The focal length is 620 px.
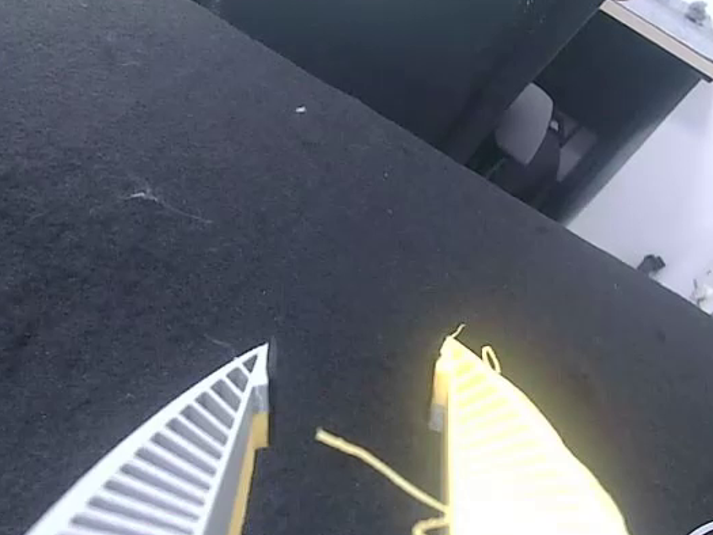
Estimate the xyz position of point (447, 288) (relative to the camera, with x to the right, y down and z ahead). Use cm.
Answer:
(5.0, 1.2, 33.8)

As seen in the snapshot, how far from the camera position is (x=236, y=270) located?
0.276m

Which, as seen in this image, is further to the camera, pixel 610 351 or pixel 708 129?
pixel 708 129

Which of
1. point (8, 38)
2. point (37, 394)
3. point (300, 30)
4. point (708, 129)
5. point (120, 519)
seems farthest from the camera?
point (708, 129)

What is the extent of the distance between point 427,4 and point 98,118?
0.471m

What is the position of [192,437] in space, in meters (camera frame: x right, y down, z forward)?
(-0.027, 0.028, 0.100)

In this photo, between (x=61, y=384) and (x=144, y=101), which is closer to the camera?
(x=61, y=384)

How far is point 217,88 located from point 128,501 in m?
0.326

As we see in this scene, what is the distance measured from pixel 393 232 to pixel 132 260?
5.88 inches

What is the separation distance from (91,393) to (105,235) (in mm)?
75

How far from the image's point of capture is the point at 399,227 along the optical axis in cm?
35.6

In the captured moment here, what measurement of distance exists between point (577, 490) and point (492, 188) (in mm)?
368

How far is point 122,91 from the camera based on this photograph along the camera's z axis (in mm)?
335

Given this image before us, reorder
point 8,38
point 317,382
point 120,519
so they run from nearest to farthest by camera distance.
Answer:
point 120,519 → point 317,382 → point 8,38

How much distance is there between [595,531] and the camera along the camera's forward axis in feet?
0.267

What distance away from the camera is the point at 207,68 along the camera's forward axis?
1.266 feet

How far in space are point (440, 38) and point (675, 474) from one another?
52.7 cm

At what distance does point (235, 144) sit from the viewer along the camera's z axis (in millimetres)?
342

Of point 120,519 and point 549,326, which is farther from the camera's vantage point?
point 549,326

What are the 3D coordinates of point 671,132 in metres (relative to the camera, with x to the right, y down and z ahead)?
(0.833, -0.357, 1.662)

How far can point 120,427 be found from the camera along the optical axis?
0.206 m

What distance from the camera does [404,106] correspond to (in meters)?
0.757

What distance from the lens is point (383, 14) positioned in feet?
2.292
